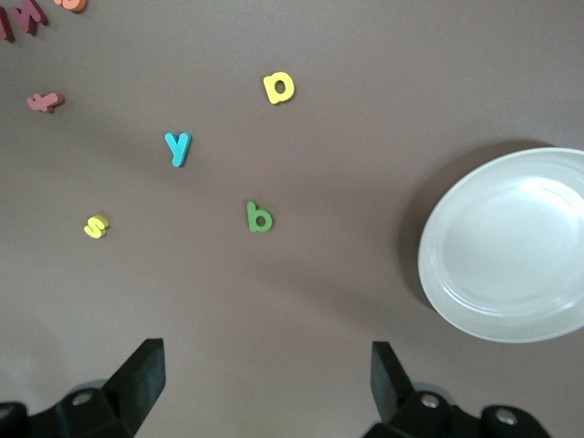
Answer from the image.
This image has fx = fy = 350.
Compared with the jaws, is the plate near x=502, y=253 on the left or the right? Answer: right
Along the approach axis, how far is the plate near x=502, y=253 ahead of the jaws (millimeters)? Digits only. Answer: 186
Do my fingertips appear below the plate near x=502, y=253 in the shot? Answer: yes
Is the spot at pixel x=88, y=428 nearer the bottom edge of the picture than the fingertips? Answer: yes
